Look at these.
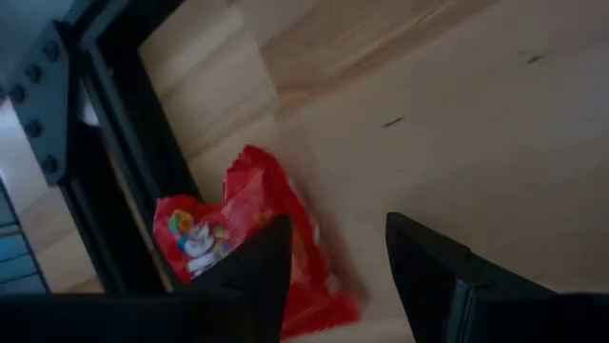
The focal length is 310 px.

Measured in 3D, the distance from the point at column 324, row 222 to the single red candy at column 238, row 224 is 34 mm.
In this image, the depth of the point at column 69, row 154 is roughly 151 mm.
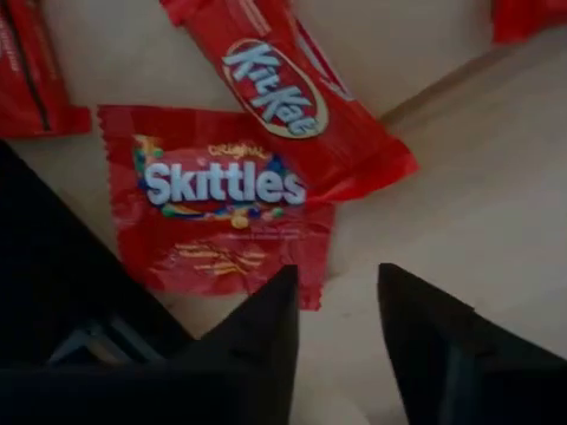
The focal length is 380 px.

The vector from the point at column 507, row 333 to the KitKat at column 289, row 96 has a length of 84 mm.
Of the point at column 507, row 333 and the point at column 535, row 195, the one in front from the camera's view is the point at column 507, row 333.
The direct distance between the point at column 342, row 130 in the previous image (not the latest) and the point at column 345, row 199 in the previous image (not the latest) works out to 26 mm.
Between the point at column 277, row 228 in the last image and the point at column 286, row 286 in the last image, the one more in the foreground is the point at column 286, row 286 in the last image.
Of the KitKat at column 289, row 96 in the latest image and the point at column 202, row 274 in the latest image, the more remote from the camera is the point at column 202, row 274 in the latest image.
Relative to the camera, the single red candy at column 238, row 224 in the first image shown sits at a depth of 109 mm.
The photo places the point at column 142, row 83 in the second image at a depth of 132 mm.
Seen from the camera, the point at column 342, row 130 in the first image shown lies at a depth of 113 mm.
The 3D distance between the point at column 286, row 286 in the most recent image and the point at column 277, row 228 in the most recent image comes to 47 mm.
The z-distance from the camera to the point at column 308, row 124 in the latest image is 117 mm.
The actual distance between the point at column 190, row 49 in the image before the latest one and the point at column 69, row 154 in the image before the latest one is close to 82 mm.
